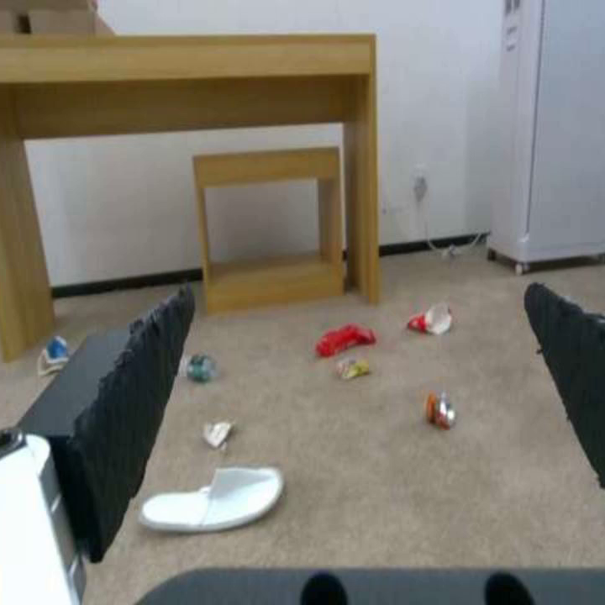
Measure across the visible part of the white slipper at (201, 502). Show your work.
Actual size ≈ 26.5 cm
Edge pixels: (140, 515), (283, 487)
Apparent size = √((283 - 140)² + (515 - 487)²) = 146 px
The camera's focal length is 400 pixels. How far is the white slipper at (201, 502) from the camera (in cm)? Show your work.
Distance = focal length × actual size / apparent size = 400 × 26.5 / 146 = 72.6 cm
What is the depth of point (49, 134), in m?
1.579
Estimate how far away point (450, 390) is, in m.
1.097
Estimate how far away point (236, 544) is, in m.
0.706
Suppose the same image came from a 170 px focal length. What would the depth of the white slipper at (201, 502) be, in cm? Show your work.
Distance = focal length × actual size / apparent size = 170 × 26.5 / 146 = 30.9 cm
